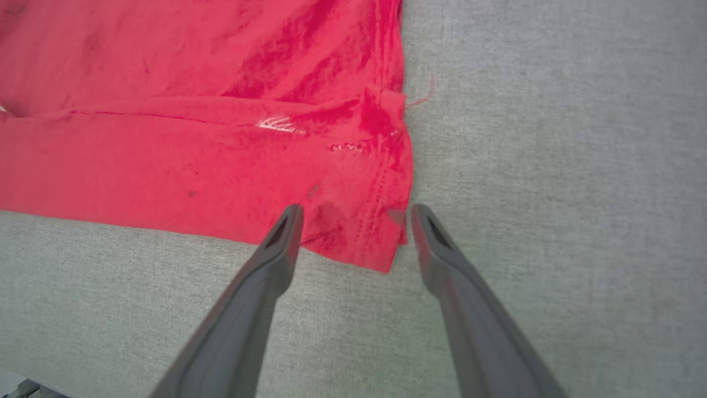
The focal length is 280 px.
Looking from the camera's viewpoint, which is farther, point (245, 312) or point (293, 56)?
point (293, 56)

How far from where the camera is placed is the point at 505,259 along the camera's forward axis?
0.132 m

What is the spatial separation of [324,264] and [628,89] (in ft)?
0.622

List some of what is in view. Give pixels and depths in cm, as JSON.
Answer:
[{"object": "garment", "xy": [192, 155], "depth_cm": 15.7}]

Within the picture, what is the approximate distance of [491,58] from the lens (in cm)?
15.2

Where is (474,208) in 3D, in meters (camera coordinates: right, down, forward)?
(0.061, 0.005, 0.137)

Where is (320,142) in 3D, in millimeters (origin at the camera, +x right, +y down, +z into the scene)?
(-18, -30, 145)

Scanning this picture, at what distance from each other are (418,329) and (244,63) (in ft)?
0.575

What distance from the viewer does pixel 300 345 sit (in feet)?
0.460

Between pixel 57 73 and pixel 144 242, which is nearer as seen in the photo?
pixel 144 242

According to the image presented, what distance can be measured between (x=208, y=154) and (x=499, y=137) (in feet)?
0.528

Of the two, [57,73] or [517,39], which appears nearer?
[517,39]

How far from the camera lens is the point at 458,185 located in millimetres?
139

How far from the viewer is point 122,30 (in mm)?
194

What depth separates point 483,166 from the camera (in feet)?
0.458

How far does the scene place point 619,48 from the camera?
14.6 centimetres

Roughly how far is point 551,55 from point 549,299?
0.431 feet

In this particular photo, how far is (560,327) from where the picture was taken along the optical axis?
125 millimetres
